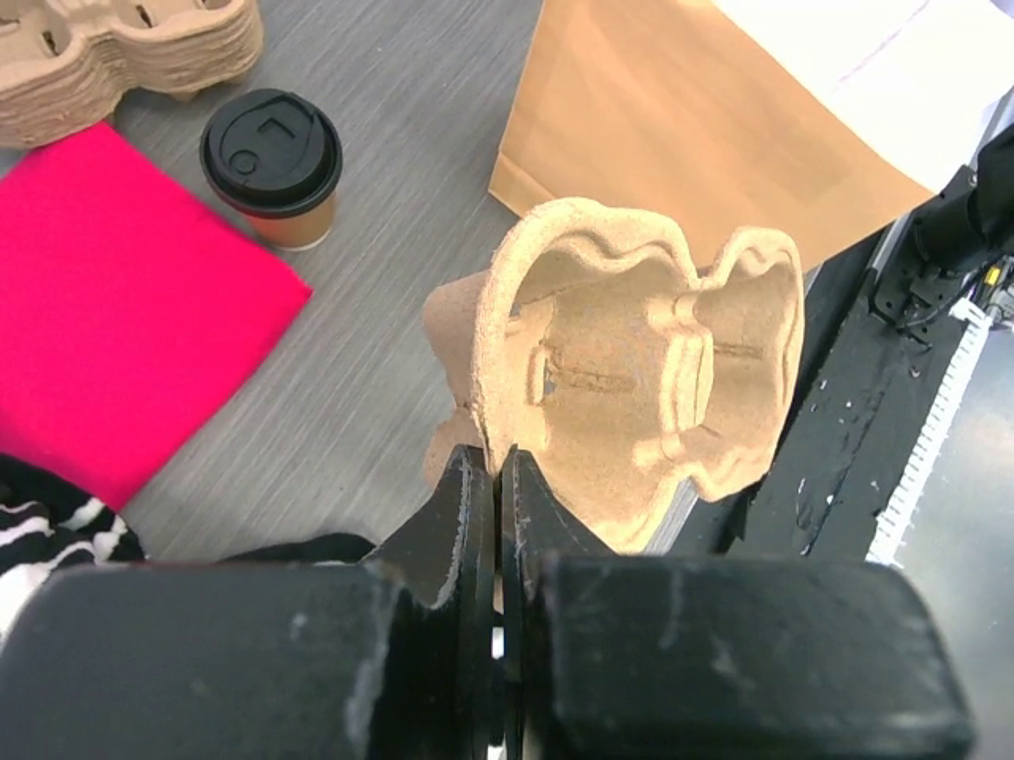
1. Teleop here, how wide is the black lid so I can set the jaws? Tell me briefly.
Close to 0.087 m.
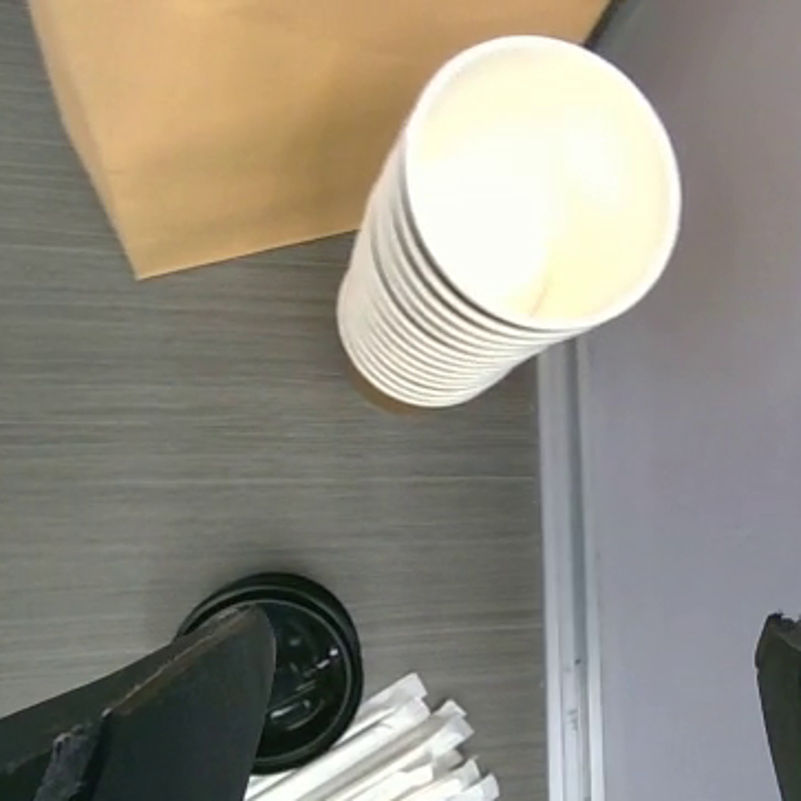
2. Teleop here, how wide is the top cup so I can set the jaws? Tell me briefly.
Close to 0.087 m.
